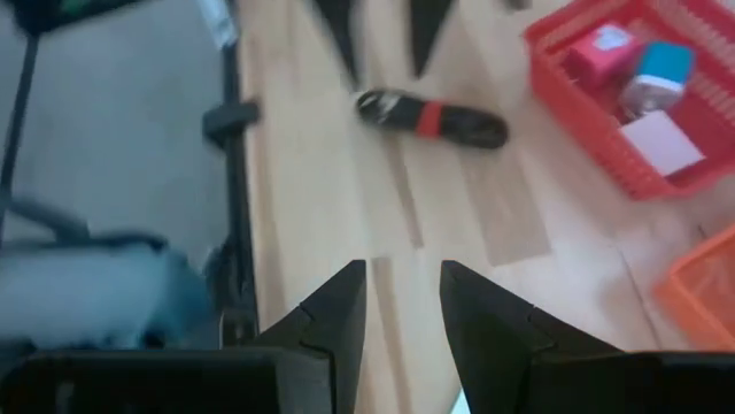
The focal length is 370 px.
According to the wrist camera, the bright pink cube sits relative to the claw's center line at 2.7 inches up.
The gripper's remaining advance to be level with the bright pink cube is 7.9 inches.
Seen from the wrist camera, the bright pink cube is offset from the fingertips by 6.4 inches to the right.
